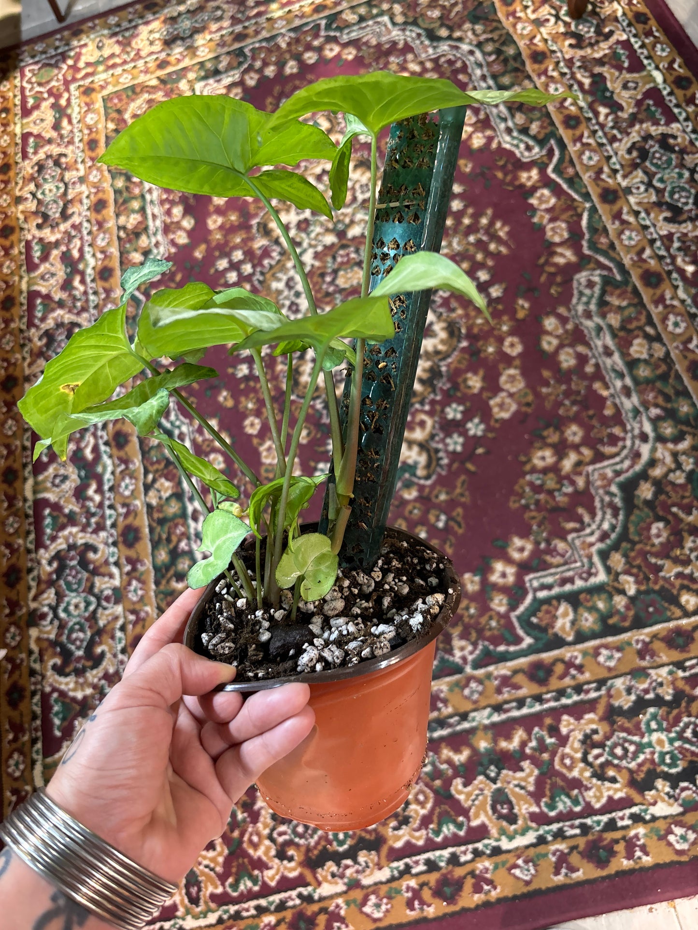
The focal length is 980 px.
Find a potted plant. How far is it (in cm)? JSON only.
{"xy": [260, 534], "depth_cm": 54.6}
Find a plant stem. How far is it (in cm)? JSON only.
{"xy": [359, 367], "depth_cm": 50.1}
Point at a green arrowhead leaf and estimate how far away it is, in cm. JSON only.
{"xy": [392, 99], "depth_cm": 43.4}
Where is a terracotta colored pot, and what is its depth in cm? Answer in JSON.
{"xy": [355, 728], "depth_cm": 55.8}
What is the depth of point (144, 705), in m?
0.538
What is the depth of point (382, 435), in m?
0.542
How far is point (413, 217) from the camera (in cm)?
51.8
